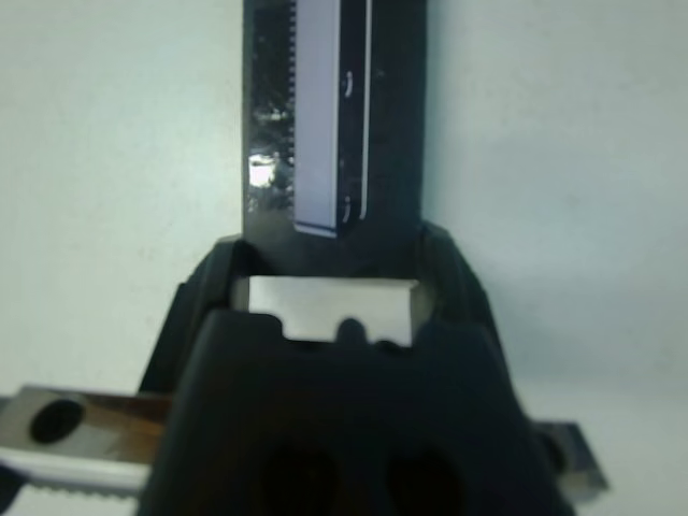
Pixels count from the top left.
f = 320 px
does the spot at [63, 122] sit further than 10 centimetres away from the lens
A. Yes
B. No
A.
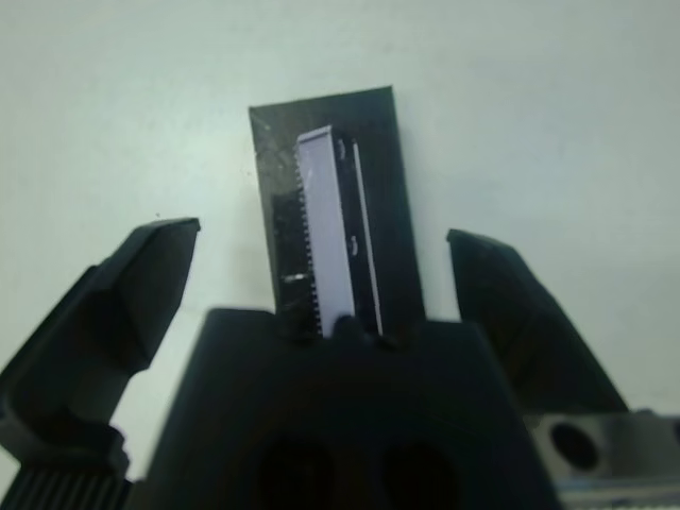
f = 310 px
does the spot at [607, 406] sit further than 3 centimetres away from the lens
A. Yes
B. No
A.
